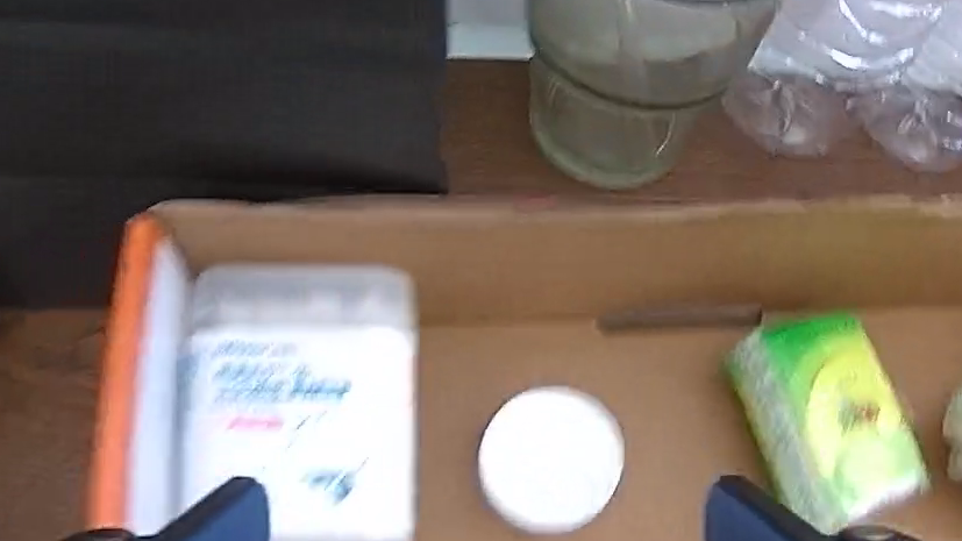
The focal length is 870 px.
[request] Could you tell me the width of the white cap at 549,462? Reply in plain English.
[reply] 0.043m, roughly.
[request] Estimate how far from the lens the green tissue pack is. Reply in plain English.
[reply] Looks like 0.253m.
